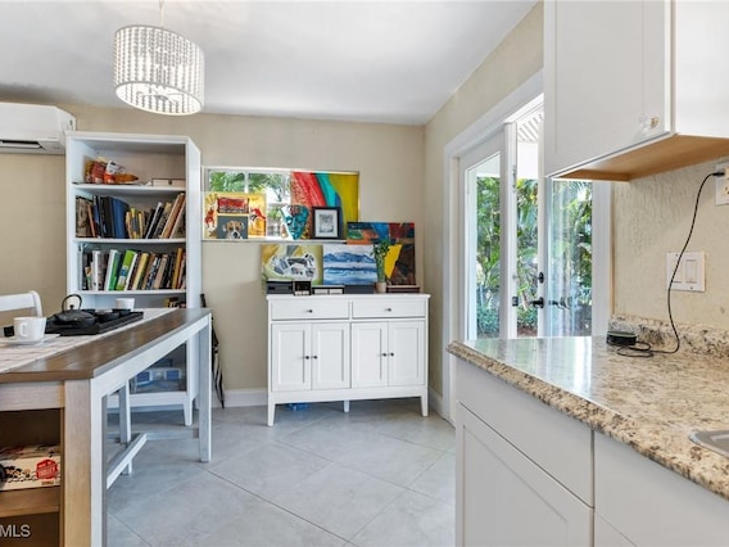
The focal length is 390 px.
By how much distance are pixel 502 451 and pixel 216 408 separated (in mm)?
2667

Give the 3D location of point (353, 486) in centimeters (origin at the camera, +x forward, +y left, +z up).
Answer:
(202, 6, -110)

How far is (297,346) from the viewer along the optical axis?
279cm

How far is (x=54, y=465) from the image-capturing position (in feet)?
3.80

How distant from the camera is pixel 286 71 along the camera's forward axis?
2474mm

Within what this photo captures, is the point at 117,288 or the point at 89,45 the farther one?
the point at 117,288

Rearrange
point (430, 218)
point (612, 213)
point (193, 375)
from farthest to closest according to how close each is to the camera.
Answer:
point (430, 218) > point (193, 375) > point (612, 213)

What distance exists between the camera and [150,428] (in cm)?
221

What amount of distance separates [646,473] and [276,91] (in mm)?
2878

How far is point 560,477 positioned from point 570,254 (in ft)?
4.30

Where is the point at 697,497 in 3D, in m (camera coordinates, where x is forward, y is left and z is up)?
(0.53, -0.44, -0.29)

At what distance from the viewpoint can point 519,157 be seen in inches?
86.9

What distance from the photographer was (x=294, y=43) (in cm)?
216

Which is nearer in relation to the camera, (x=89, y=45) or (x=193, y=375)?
(x=89, y=45)

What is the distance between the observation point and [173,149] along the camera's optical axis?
2.95 metres

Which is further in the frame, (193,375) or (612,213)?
(193,375)

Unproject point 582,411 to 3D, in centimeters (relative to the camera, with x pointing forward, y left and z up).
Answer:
(71, -39, -25)

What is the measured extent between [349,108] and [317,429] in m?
2.42

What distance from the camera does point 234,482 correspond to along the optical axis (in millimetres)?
2033

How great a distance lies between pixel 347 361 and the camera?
9.38 ft

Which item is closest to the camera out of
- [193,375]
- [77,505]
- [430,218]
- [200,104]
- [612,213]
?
[77,505]

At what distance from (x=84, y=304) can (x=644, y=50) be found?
338 cm

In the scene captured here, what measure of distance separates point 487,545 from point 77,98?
3.63 meters
